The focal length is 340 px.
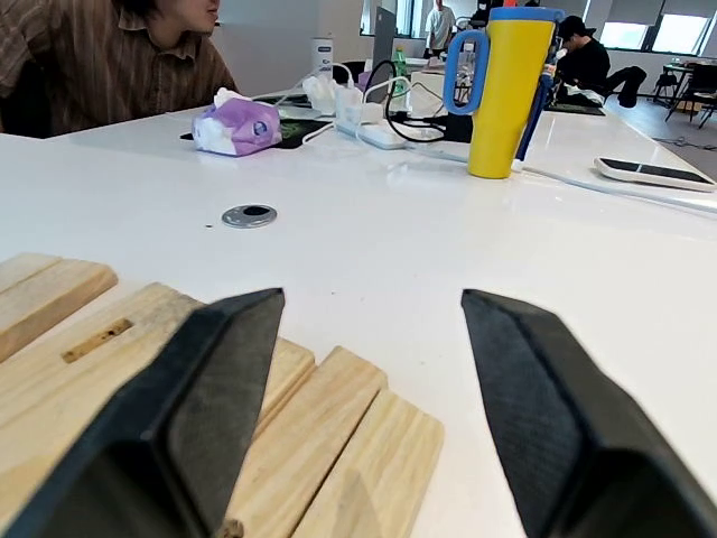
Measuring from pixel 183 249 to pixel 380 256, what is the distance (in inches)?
7.25

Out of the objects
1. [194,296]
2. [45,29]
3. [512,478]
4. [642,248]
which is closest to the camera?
[512,478]

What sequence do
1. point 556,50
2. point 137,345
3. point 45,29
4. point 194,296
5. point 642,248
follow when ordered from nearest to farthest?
point 137,345 → point 194,296 → point 642,248 → point 556,50 → point 45,29

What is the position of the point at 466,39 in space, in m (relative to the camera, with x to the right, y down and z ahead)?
(0.134, -0.321, 0.443)

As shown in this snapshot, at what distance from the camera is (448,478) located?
0.156 meters

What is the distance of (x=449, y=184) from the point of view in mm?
495

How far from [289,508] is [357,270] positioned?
19.8cm

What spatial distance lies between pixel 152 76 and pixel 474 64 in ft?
2.809

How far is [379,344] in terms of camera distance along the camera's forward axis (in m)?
0.224

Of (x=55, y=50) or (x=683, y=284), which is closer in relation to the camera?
(x=683, y=284)

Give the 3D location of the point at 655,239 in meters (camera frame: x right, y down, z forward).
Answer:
(0.312, -0.050, 0.362)

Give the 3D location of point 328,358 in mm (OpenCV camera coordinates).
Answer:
(-19, 40, 186)

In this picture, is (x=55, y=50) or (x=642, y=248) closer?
(x=642, y=248)

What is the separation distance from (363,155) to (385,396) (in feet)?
1.775

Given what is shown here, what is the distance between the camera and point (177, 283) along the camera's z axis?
274 millimetres

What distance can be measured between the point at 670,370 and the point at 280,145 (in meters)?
0.647

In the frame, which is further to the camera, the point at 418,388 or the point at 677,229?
the point at 677,229

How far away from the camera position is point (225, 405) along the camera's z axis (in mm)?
68

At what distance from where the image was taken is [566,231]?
0.374m

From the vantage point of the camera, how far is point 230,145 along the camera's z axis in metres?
0.579

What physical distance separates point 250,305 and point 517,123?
0.519m

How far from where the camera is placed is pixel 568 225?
15.16 inches

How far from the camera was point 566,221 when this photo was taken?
1.301 ft
